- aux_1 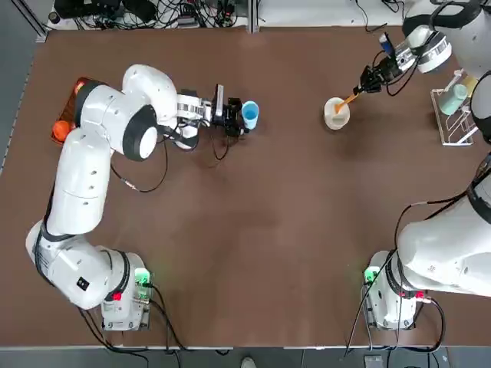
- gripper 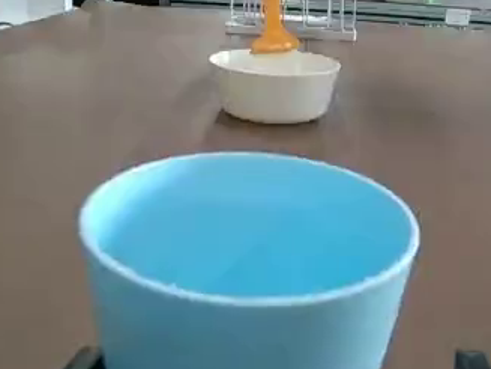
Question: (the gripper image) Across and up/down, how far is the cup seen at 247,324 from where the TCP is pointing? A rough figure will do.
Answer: 0cm to the left, 3cm up

